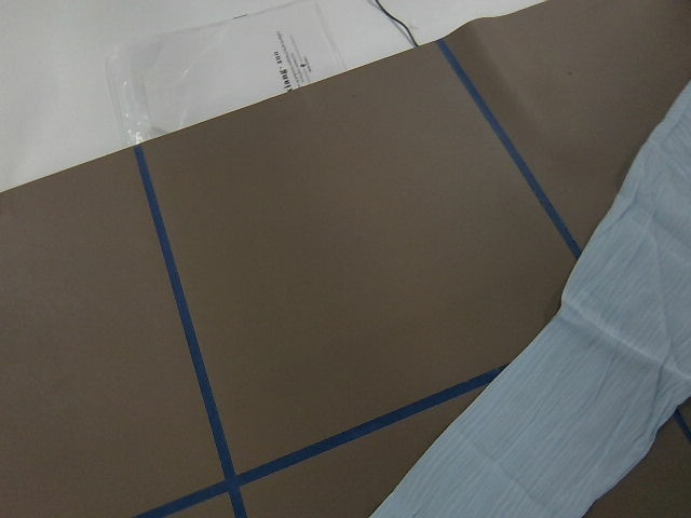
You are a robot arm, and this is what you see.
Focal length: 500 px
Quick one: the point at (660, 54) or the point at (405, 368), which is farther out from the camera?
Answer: The point at (660, 54), by depth.
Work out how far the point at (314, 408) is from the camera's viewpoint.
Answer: Looks like 47.3 cm.
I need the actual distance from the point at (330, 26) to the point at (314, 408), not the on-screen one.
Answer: Straight line: 51.7 cm.
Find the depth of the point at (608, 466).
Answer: 45.0 cm from the camera.
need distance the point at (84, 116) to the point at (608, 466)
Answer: Looks like 71.9 cm.
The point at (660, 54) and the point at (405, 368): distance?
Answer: I'd say 51.8 cm.
